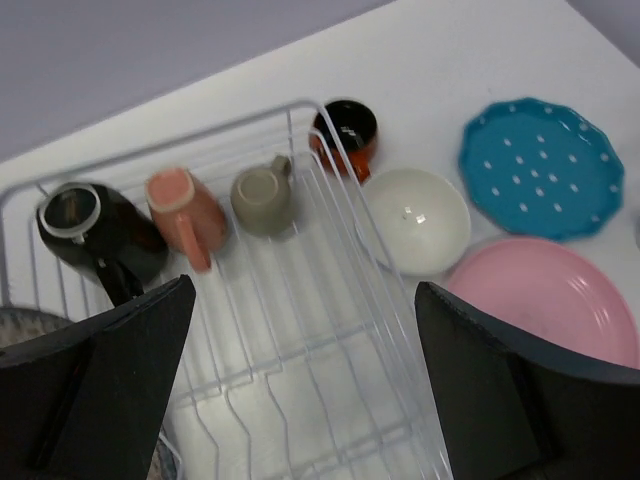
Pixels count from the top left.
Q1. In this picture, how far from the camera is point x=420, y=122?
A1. 50.6 centimetres.

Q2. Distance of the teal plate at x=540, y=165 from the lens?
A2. 47.6 centimetres.

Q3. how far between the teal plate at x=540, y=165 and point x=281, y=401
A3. 40.9 centimetres.

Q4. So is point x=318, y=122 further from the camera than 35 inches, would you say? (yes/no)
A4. No.

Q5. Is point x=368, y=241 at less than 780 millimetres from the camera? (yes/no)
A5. Yes.

